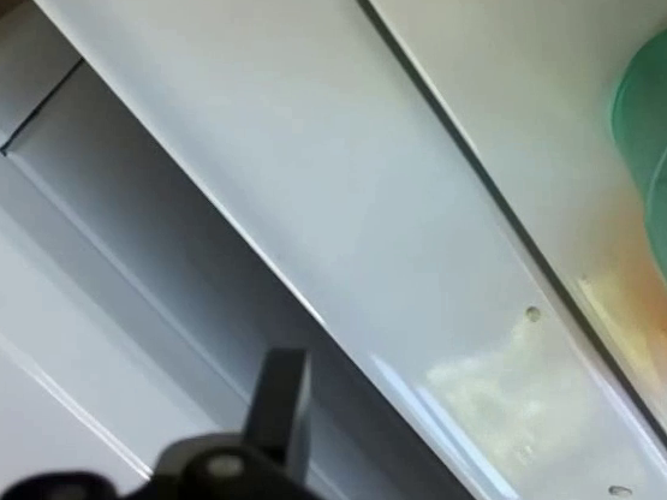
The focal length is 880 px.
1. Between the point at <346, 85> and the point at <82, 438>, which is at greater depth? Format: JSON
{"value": "point at <82, 438>"}
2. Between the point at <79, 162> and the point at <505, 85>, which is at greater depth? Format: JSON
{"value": "point at <79, 162>"}
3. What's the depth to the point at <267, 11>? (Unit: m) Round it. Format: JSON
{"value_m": 0.30}
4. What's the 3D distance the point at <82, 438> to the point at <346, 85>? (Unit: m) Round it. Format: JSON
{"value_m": 0.19}
